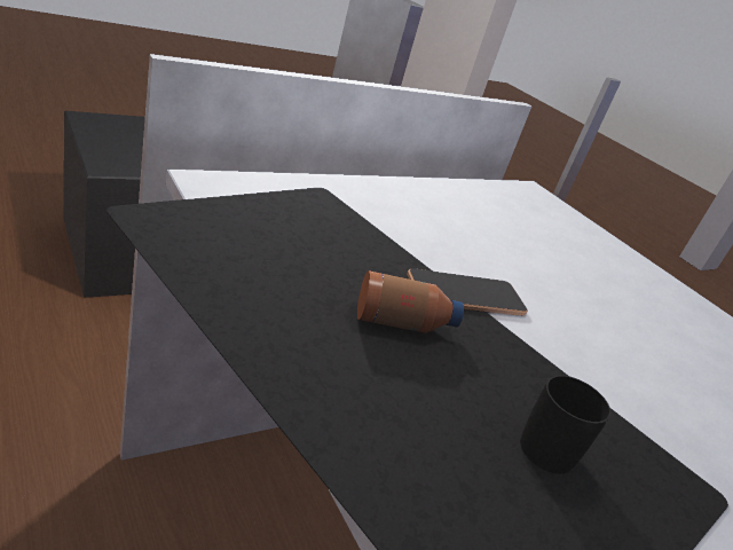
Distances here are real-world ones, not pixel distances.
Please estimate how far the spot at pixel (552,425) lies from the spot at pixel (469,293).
Around 0.280 m

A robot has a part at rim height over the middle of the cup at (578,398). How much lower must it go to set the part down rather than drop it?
Around 0.063 m

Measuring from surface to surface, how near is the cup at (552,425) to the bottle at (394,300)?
Around 0.140 m

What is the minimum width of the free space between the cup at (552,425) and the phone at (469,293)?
Around 0.203 m

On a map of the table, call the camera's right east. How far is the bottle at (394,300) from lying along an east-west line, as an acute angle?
Around 2°

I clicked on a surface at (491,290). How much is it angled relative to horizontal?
Around 0°

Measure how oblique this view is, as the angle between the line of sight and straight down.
Around 60°

